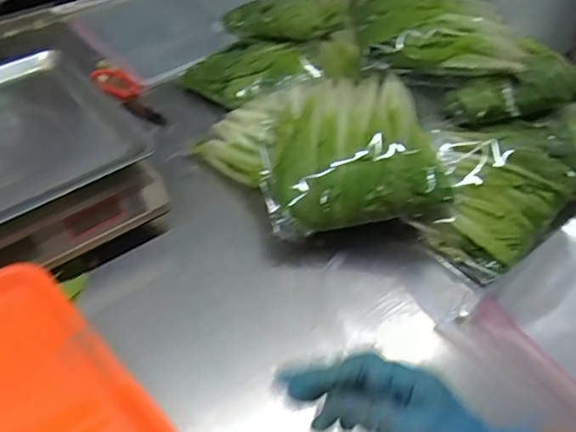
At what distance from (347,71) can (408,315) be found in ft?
1.10

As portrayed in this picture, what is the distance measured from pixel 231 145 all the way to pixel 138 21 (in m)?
0.39

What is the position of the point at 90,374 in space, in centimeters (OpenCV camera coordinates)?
(-14.7, 11.8, 42.0)

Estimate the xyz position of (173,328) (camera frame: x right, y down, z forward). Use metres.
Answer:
(-0.127, 0.125, 0.627)

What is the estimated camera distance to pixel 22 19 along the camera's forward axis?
0.93 m

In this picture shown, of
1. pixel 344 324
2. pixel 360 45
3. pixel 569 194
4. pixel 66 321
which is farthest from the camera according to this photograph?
pixel 360 45

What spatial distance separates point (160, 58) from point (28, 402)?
632mm

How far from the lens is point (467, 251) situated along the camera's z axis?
0.63 m

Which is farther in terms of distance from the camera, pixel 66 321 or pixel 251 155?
pixel 251 155

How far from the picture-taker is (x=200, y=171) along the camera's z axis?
742 mm

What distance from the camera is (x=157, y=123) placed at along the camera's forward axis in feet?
2.58

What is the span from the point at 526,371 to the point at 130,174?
45.4 centimetres

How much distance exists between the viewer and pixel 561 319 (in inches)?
24.21

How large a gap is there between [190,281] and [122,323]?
86 millimetres

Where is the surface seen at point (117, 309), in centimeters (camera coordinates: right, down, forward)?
(-18.8, 10.3, 62.2)

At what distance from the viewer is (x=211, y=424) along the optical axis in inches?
24.37

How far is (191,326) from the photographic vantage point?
2.058 ft

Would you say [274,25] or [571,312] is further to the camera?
[274,25]

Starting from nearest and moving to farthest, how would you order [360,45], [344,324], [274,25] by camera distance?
[344,324]
[360,45]
[274,25]

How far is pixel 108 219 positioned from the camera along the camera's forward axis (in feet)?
1.96

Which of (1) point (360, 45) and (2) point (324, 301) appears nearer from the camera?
(2) point (324, 301)

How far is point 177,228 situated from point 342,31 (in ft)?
1.24

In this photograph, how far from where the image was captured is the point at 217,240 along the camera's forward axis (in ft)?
2.14
